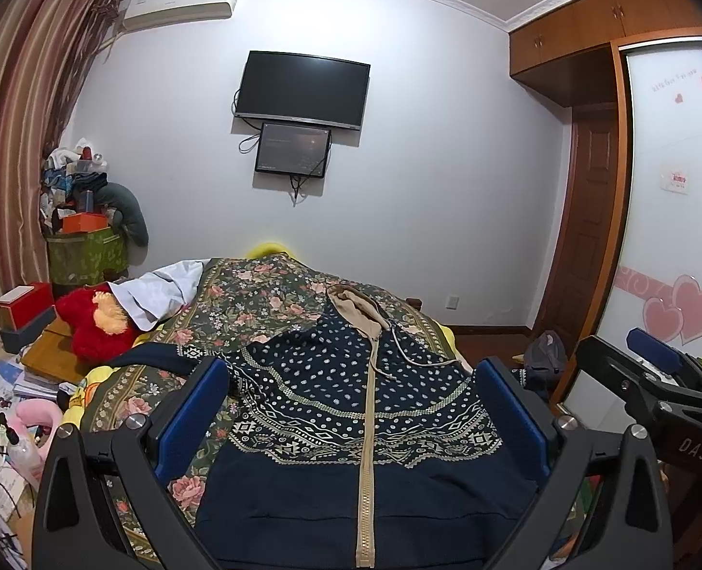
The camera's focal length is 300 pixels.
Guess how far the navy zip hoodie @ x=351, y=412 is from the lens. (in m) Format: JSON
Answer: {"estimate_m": 0.46}
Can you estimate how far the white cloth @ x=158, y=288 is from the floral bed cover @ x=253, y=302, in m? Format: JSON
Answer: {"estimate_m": 0.31}
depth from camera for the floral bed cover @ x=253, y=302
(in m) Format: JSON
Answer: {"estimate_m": 0.86}
